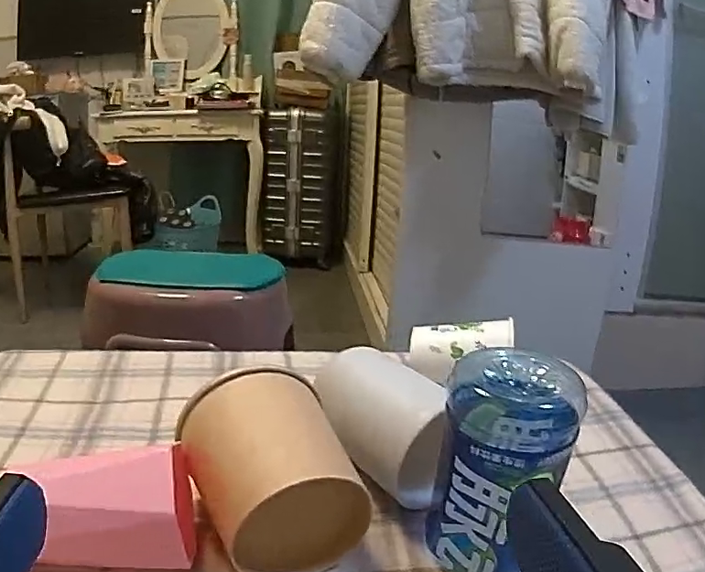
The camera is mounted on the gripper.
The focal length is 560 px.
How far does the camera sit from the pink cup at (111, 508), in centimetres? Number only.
22.6
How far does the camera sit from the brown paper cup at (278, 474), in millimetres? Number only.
238
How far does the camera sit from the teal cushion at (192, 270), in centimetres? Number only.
89.9
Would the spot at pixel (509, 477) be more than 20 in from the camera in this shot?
no
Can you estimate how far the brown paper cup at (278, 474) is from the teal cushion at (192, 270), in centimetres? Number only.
70.8
